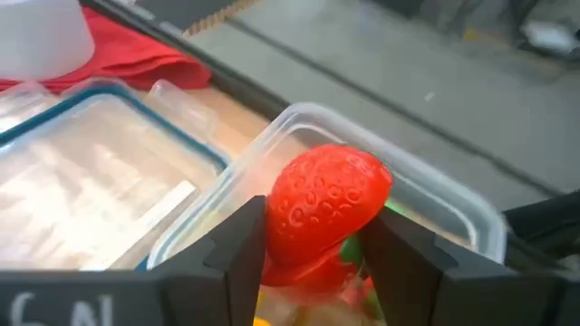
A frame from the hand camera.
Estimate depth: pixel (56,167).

Maybe 9.1 inches.

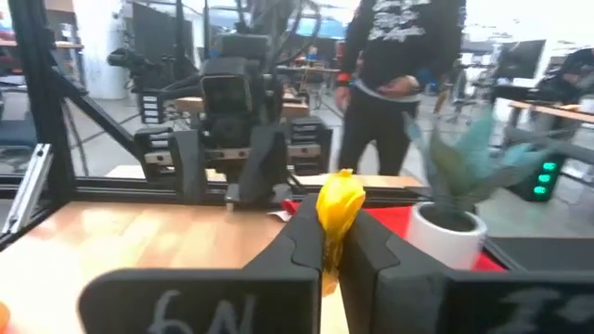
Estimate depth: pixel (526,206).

Maybe 106.3 inches.

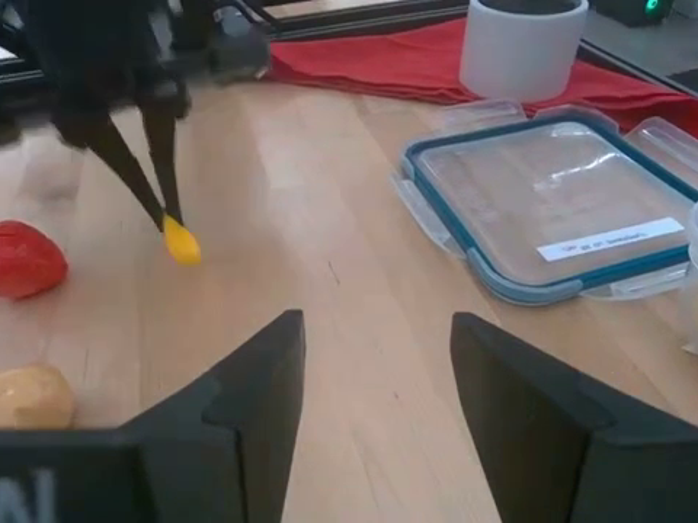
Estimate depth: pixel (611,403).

Maybe 2.6 inches.

